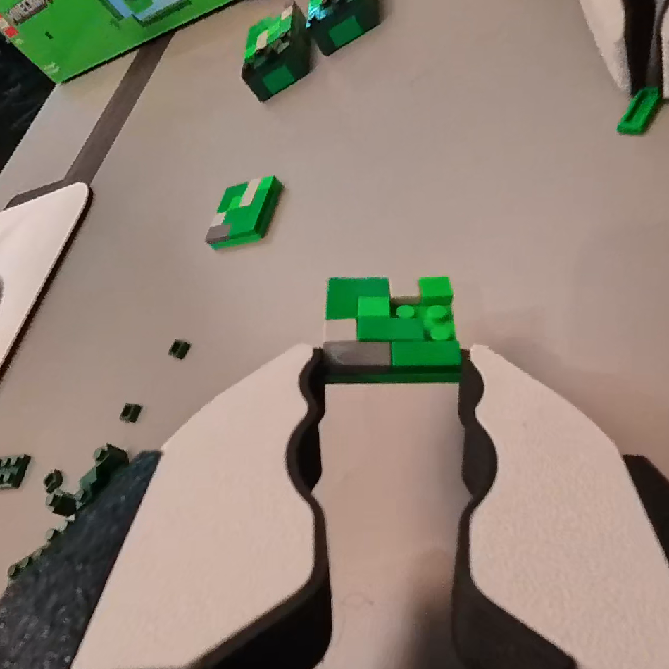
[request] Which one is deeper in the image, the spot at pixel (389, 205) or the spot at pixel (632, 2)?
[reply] The spot at pixel (389, 205).
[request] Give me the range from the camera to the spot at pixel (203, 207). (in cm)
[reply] Roughly 31.2 centimetres.
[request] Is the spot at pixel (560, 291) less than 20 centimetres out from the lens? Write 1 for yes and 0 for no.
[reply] 1
